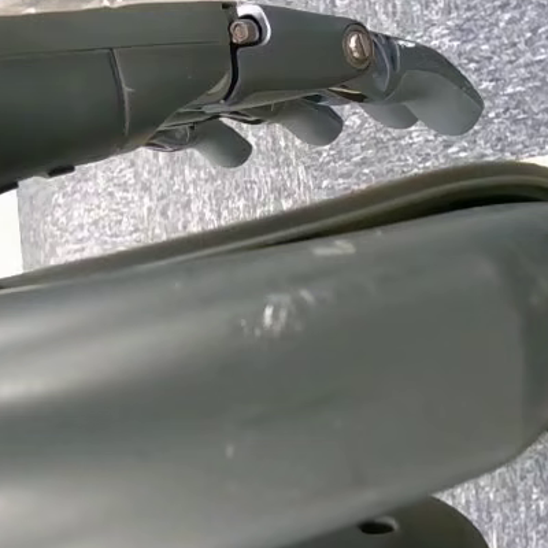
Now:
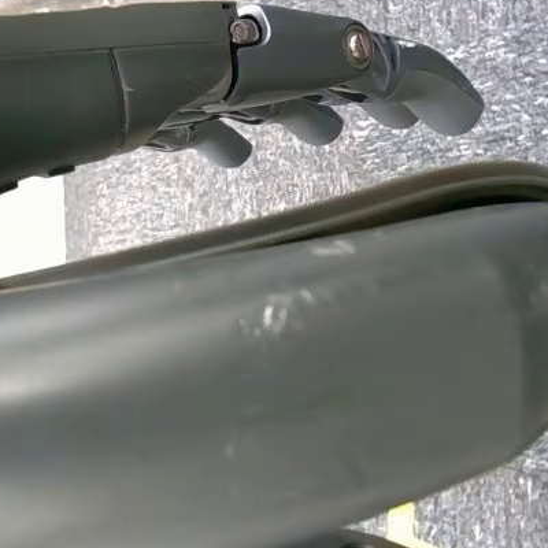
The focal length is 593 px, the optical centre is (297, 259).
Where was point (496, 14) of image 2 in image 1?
[439, 4]
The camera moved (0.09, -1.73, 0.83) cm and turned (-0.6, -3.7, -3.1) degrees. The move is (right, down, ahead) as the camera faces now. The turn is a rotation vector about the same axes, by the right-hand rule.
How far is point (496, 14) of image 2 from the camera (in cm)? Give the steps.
Match in image 1: (439, 4)
Lens distortion: small
Without the rotation = (439, 4) rotated by (0.6, 3.7, 3.1) degrees = (495, 1)
Shift in y = 1 − 14 = -13 px
Pixels from centre = 1 − 259 = -258 px
Depth = (focal length × move down − pixels from centre × move ahead) ÷ shift = (593 × (-1.73) − (-258) × 0.83) ÷ (-13) = (-1025.89 − (-214.14)) ÷ (-13) = -811.75 ÷ (-13) = 62.4 cm
